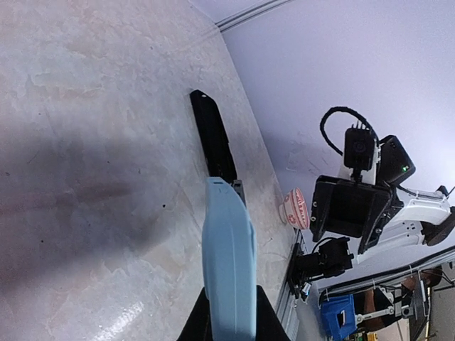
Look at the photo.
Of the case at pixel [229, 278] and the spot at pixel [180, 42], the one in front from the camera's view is the case at pixel [229, 278].
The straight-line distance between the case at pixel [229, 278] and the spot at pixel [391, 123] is 80cm.
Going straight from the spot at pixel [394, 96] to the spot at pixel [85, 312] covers 86cm.
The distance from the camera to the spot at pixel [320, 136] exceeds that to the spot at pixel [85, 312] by 62cm.
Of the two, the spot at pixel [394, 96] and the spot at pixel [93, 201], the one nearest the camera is the spot at pixel [93, 201].
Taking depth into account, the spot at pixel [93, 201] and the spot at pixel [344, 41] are 81cm apart.
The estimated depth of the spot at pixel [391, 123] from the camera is 66cm.
